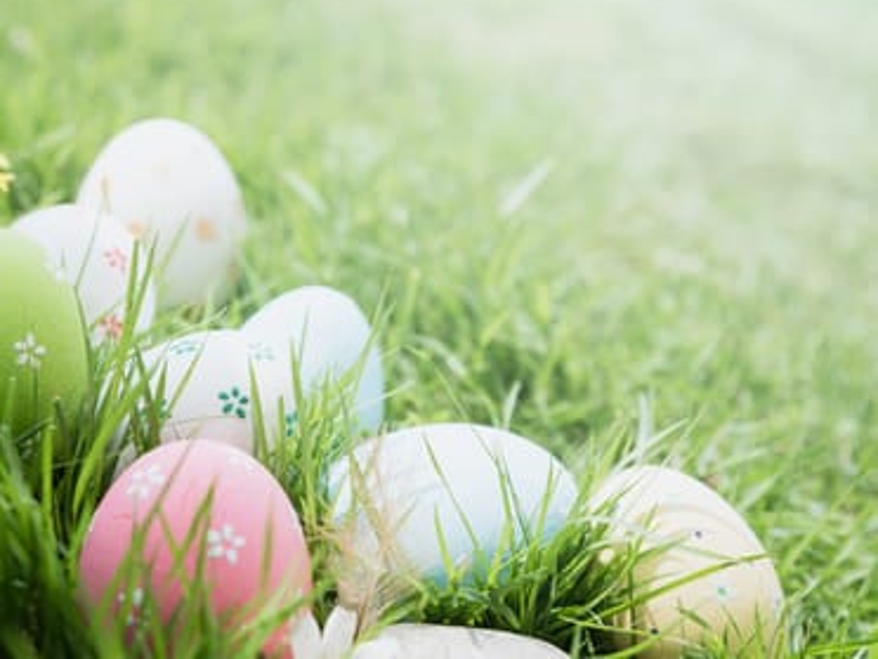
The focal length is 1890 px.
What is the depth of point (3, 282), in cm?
43.3
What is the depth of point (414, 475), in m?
0.438
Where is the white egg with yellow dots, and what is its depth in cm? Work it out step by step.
Location: (173, 206)
Endpoints: (126, 128), (227, 291)
Span in pixels = sqrt((227 - 126)**2 + (291 - 128)**2) = 192 px
Real span ~ 5.7 cm
Depth = focal length * real span / span in pixels = 1890 * 5.7 / 192 = 56.1 cm
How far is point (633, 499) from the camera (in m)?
0.451
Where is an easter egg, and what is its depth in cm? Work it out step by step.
Location: (449, 497)
Endpoints: (333, 499), (577, 494)
Span in pixels = sqrt((577 - 333)**2 + (499 - 494)**2) = 244 px
Real span ~ 5.6 cm
Depth = focal length * real span / span in pixels = 1890 * 5.6 / 244 = 43.4 cm
